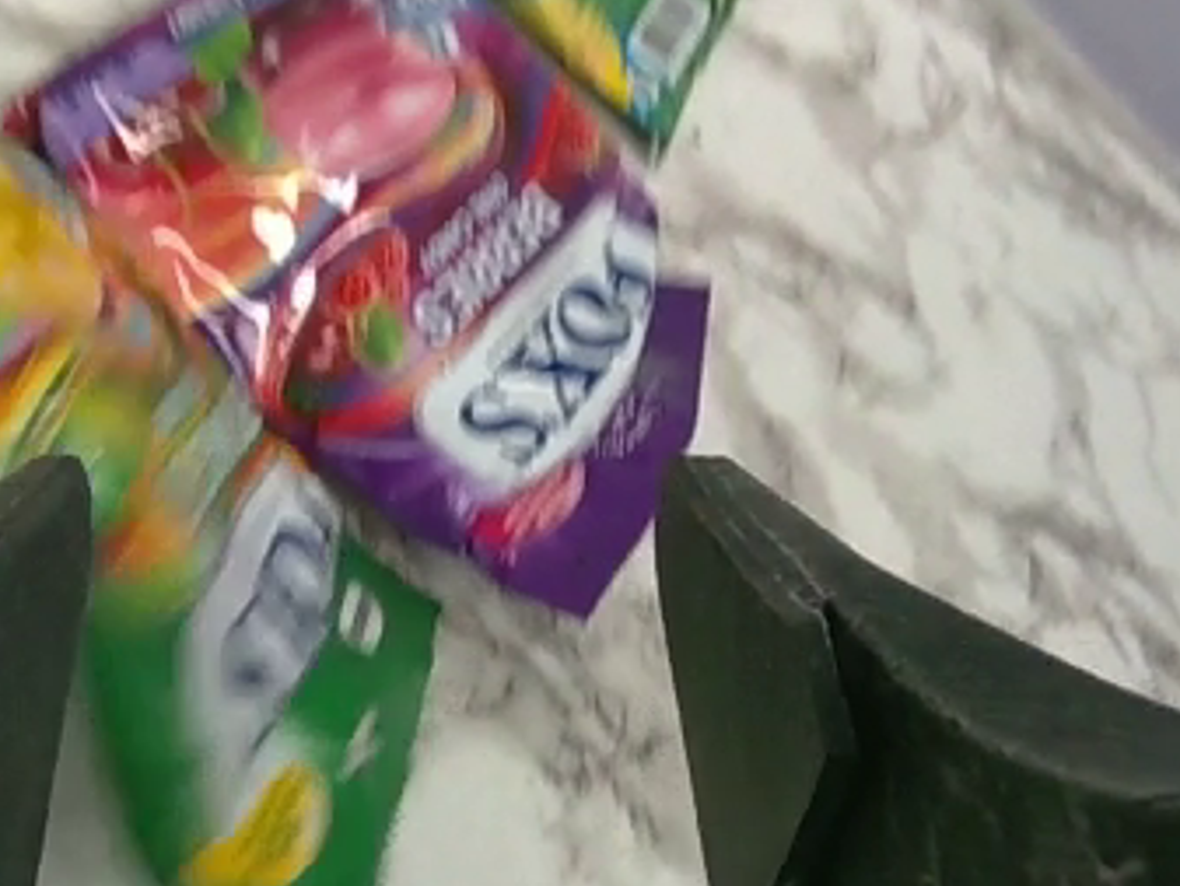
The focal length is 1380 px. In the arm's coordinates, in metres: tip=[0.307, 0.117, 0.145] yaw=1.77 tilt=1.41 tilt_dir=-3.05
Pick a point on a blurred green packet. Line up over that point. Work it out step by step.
Blurred green packet: pixel (257, 726)
Where the gripper would land: (105, 650)
Offset right in the image ~ 0.032 m
Offset up in the image ~ -0.005 m
Image right, in the arm's axes = (cos(yaw), sin(yaw)) = (cos(1.77), sin(1.77)) = (-0.198, 0.980)
Image up, in the arm's axes = (-sin(yaw), cos(yaw)) = (-0.980, -0.198)
Move = offset right * image right + offset up * image up = 0.032 * (-0.198, 0.980) + (-0.005) * (-0.980, -0.198) = (-0.001, 0.032) m
Goal = tip + move = (0.307, 0.117) + (-0.001, 0.032) = (0.306, 0.149) m
Length of the move = sqrt((-0.001)**2 + 0.032**2) = 0.032 m
Lined up before the move (within 0.02 m)? 0.032 >= 0.02, so no
